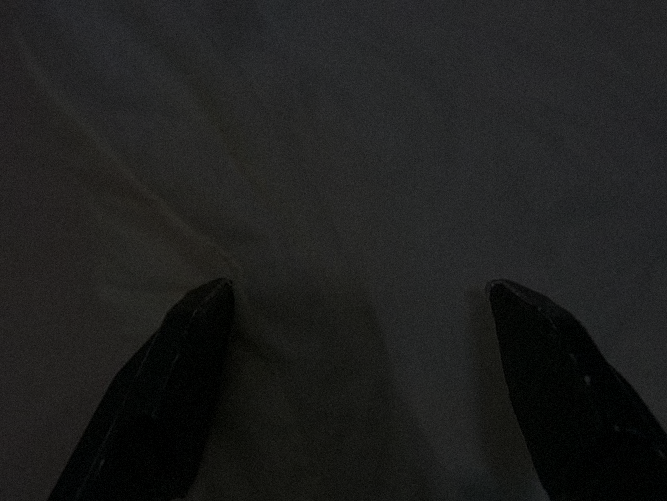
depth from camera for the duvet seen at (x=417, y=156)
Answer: Roughly 14.8 cm
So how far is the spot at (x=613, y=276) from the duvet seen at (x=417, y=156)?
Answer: Roughly 7.4 cm
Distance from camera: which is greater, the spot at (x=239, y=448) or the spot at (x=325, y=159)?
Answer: The spot at (x=325, y=159)
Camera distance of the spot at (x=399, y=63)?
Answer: Roughly 17.5 cm
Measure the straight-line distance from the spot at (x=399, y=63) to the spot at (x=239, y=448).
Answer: Roughly 15.2 cm
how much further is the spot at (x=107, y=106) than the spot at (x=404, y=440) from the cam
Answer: Roughly 2.2 cm
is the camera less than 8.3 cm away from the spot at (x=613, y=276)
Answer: No
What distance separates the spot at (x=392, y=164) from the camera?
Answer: Roughly 14.4 cm
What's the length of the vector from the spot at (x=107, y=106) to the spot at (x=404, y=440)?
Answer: Roughly 11.7 cm
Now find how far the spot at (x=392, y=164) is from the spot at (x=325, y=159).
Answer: Roughly 2.3 cm
